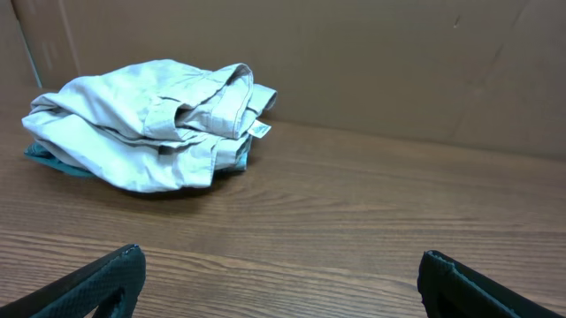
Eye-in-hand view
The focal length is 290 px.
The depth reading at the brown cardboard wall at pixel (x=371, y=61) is 54 cm.
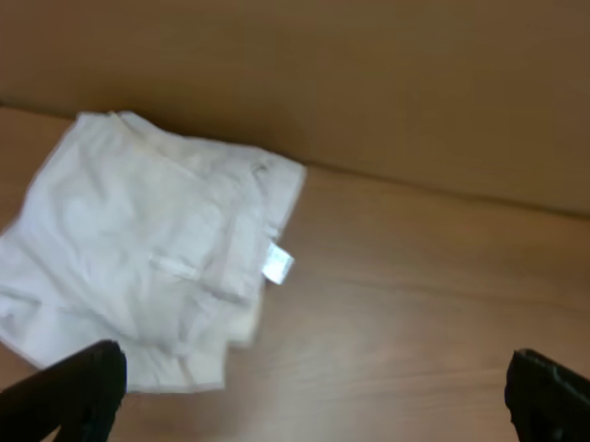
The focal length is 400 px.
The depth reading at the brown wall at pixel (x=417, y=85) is 42 cm.
